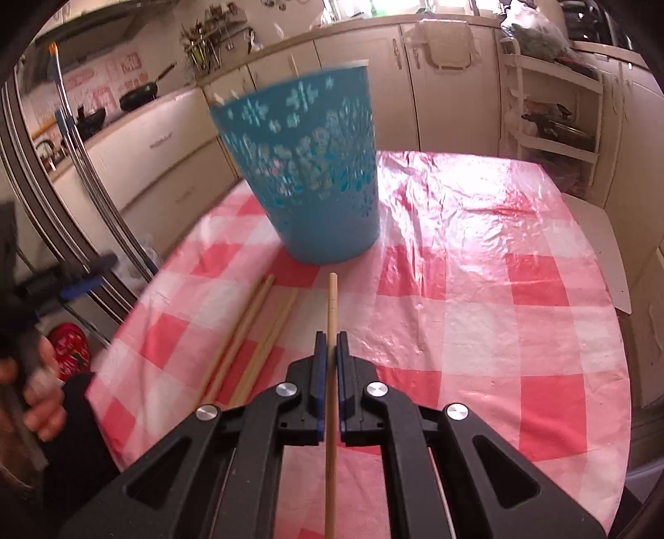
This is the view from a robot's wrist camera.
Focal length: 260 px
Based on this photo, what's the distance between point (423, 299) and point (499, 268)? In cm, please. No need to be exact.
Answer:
8 cm
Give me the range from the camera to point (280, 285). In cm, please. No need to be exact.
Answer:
23 cm
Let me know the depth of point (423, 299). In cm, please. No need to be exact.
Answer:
18 cm
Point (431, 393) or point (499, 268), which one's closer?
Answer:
point (431, 393)
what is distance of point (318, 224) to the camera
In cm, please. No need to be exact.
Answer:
20 cm
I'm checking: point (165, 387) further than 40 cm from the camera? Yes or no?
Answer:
no
